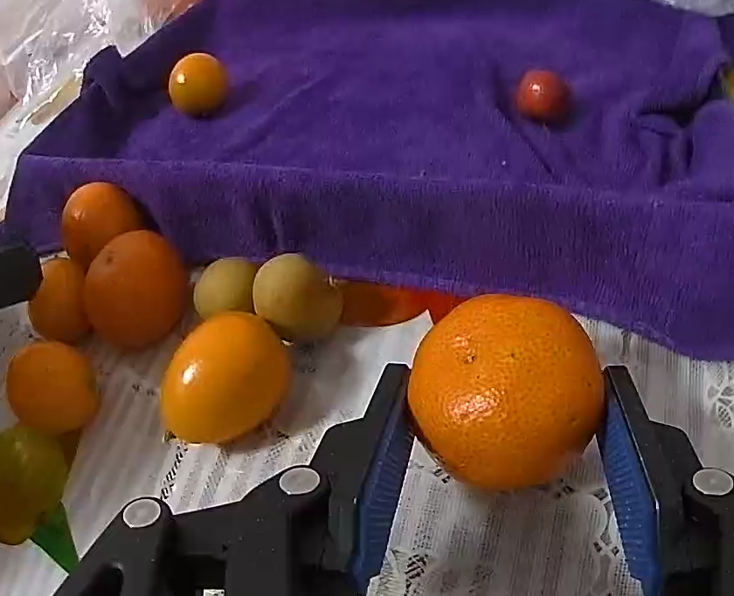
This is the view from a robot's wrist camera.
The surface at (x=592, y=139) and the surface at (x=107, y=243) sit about 7.5 inches from each other.
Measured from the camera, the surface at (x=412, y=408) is 4.2 inches away.
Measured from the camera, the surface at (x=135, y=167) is 7.7 inches away.
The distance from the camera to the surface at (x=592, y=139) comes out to 7.5 inches.
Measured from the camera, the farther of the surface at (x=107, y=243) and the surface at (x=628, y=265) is the surface at (x=107, y=243).
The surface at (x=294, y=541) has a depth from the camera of 2.9 inches.
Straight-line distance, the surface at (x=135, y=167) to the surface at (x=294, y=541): 6.7 inches.
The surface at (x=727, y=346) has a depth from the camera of 4.8 inches.
